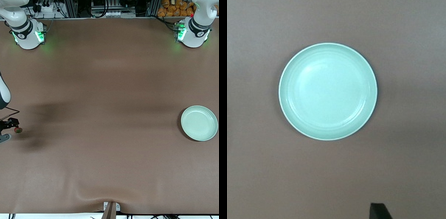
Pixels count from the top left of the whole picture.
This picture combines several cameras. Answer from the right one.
The camera is separated from the plate near column 327, row 92 by 600 millimeters.
Seen from the camera, the spot at column 320, row 106 lies at a depth of 604 millimeters.
The distance between the lens and the spot at column 388, row 113 is 621 millimeters.
In the real scene, the spot at column 320, row 106 and the plate near column 327, row 92 are separated by 33 millimeters, point to point.
In camera coordinates, the spot at column 313, row 15 has a depth of 575 millimeters.
